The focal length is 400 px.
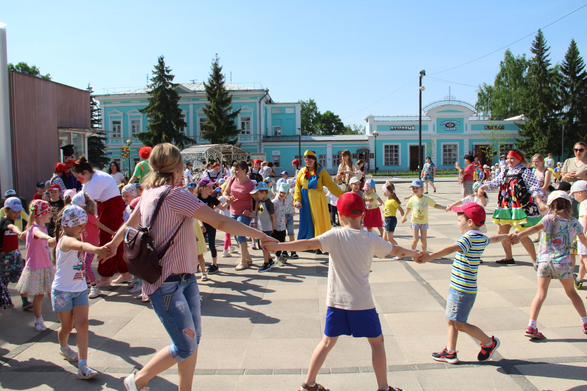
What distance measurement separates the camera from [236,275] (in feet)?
22.3

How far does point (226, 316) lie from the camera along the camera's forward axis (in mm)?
4906

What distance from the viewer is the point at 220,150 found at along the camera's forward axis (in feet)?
112

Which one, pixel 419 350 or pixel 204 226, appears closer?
pixel 419 350

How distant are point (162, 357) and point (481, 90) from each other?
2492 inches

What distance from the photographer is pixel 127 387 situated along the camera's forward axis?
9.29ft

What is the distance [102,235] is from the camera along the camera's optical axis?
20.0 ft

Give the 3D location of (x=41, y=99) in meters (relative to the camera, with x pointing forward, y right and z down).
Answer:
(15.41, -9.71, -3.71)

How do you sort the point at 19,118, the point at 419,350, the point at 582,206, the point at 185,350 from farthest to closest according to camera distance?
the point at 19,118 > the point at 582,206 > the point at 419,350 > the point at 185,350

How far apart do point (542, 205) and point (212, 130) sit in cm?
4015

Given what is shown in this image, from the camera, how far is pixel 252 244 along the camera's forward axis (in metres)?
9.25

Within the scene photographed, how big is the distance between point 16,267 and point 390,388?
479 centimetres

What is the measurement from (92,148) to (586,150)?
4447 cm

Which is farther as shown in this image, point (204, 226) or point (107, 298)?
point (204, 226)

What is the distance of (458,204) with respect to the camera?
26.2 ft

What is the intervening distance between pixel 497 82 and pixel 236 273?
191ft

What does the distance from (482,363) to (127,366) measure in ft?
10.6

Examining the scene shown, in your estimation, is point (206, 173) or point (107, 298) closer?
point (107, 298)

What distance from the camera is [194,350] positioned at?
106 inches

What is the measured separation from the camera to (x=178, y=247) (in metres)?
2.68

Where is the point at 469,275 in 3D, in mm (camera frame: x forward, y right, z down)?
(3449, 1512, 686)

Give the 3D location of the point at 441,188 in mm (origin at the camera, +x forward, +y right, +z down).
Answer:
(24516, 9065, -458)

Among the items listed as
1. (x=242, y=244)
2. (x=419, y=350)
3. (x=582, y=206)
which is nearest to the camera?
(x=419, y=350)
